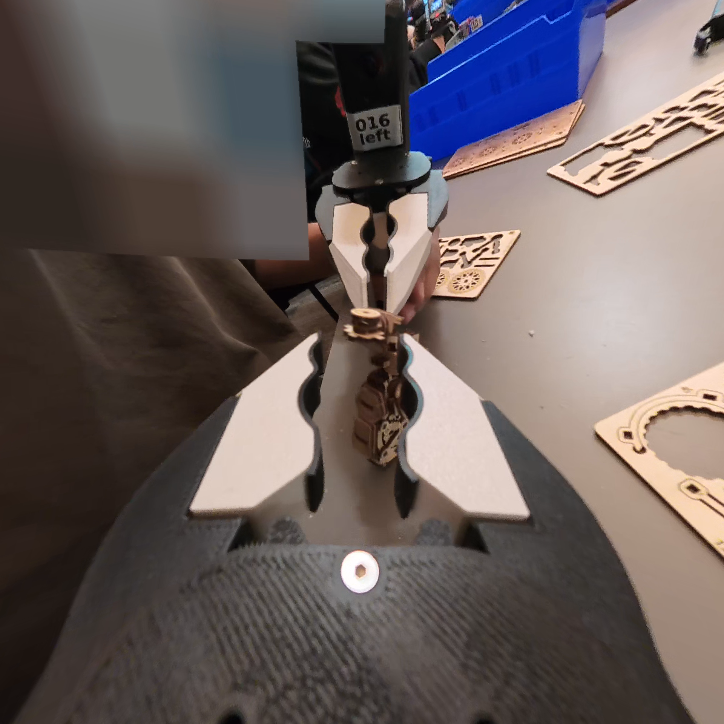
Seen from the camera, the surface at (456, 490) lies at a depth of three inches.
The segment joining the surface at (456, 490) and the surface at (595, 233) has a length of eleven inches.
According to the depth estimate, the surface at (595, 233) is nine inches from the camera.
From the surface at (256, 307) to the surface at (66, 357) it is seven inches.
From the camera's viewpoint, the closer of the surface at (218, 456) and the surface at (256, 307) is the surface at (218, 456).
